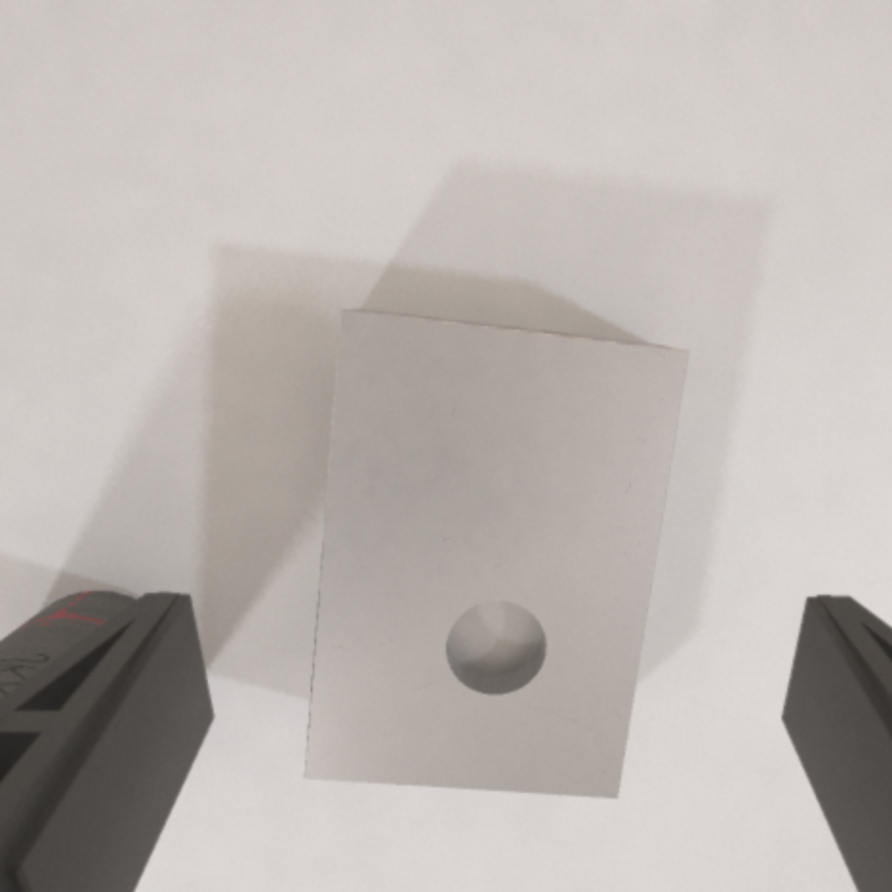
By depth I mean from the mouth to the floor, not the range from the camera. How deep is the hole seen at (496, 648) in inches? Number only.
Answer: 0.6
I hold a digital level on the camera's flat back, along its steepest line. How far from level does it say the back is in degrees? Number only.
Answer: 10
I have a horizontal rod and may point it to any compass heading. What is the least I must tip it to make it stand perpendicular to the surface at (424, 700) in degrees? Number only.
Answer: 90
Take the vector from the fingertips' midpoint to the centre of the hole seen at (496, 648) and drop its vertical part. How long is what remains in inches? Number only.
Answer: 3.0
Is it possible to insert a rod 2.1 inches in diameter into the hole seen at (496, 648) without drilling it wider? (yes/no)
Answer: No
